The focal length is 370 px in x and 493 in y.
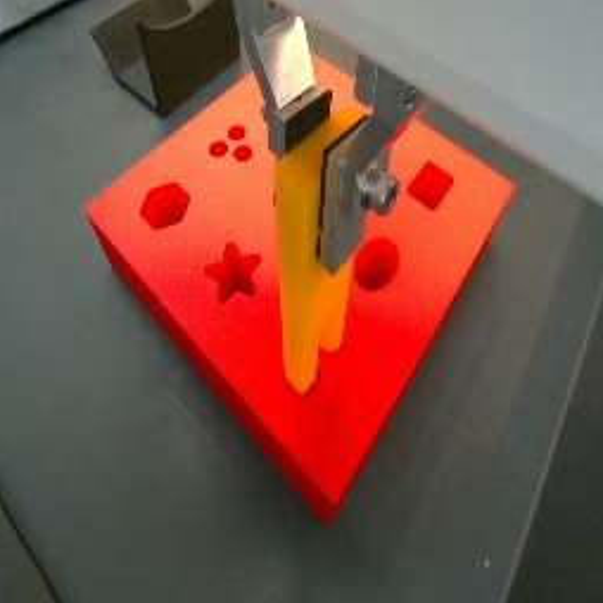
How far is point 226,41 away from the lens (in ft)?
1.346

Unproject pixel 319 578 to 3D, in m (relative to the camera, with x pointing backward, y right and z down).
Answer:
(-0.215, 0.010, 0.121)

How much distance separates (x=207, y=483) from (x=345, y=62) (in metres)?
0.375

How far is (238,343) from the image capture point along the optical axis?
0.223m

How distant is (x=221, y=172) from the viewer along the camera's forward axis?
0.283m

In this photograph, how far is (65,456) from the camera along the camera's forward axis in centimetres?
23.9

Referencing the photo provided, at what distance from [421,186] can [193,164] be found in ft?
0.600

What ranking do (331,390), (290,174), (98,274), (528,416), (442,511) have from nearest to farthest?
(290,174) < (331,390) < (442,511) < (528,416) < (98,274)

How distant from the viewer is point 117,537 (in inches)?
8.66

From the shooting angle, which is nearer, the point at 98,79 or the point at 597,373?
the point at 597,373

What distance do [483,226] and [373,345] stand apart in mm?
114

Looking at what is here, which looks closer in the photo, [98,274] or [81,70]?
[98,274]

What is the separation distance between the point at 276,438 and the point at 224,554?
6.8cm

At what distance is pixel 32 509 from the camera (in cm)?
22.5

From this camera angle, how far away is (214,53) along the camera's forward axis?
1.323 feet

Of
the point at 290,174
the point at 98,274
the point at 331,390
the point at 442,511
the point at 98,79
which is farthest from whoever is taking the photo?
the point at 98,79

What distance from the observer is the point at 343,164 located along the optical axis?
0.352 ft

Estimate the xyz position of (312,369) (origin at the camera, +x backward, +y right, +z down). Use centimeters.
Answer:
(-19.8, 0.6, 2.7)

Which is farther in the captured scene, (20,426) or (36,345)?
(36,345)

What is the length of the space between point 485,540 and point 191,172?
0.275 meters

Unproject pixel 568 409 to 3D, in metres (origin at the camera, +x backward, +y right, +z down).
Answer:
(-0.264, 0.189, 0.057)

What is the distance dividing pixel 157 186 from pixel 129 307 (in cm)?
7.5

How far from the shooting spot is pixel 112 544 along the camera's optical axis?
21.8 centimetres
